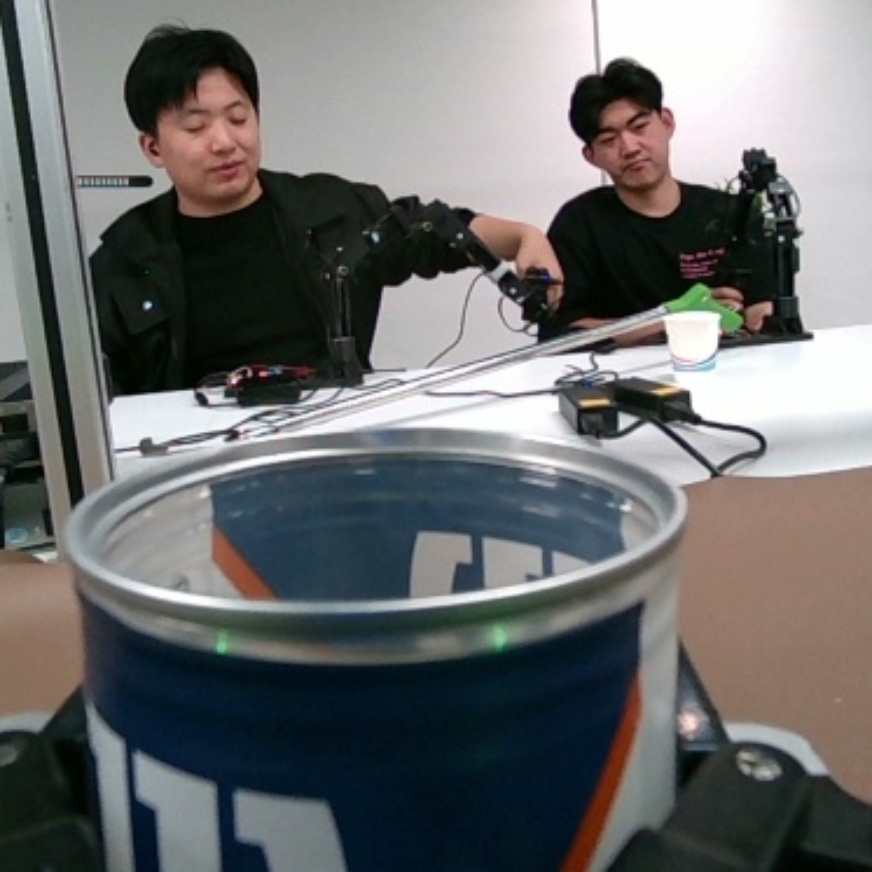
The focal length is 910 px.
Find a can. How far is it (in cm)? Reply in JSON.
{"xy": [379, 651], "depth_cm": 9.4}
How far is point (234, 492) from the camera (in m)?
0.16
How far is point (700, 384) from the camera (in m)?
1.11
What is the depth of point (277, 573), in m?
0.16
